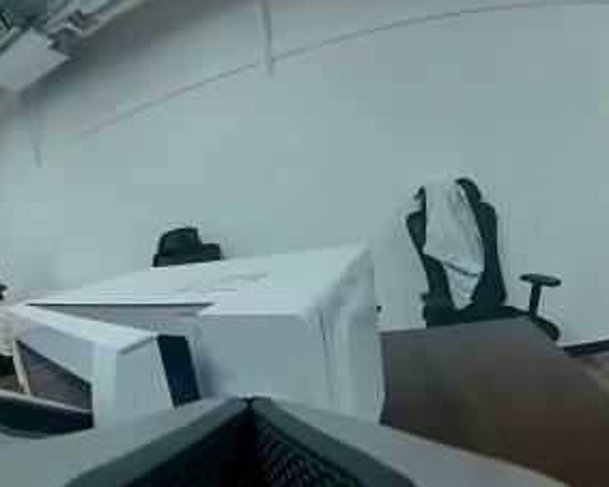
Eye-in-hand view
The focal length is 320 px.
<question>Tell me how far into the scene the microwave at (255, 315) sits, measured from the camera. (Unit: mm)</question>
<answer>The microwave at (255, 315) sits about 198 millimeters away.</answer>
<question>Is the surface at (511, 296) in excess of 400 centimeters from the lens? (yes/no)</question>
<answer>No.</answer>
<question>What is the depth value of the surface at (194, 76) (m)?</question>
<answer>Around 2.151 meters.</answer>
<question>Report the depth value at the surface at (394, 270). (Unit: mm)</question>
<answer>It's 1925 millimeters away.</answer>
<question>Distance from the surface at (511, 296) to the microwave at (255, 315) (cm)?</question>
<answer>It comes to 200.8 centimeters.</answer>
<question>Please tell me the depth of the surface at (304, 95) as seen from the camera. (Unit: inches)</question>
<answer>Somewhere near 77.6 inches.</answer>
